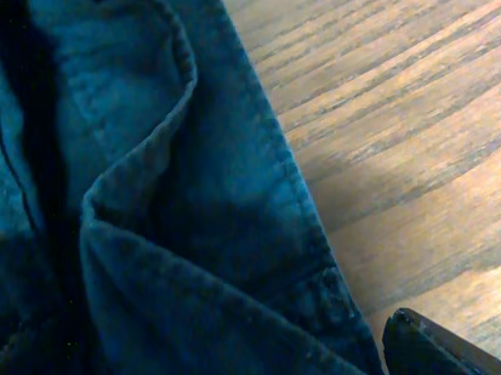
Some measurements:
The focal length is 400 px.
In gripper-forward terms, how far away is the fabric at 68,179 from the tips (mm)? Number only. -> 32
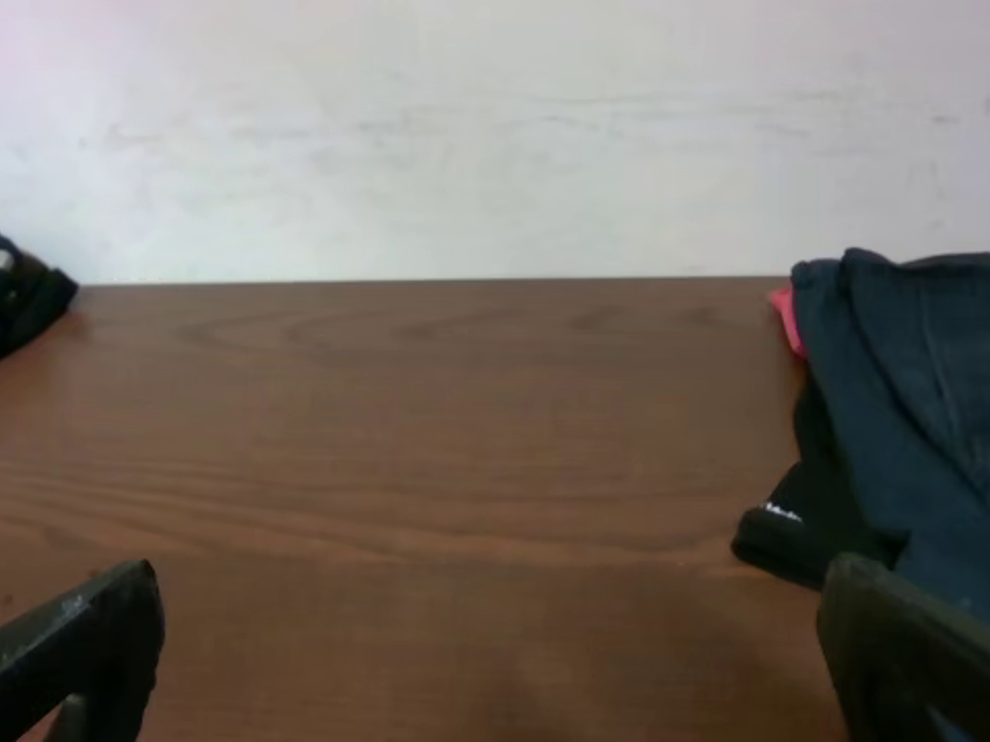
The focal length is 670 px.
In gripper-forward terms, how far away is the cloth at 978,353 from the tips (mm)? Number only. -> 286
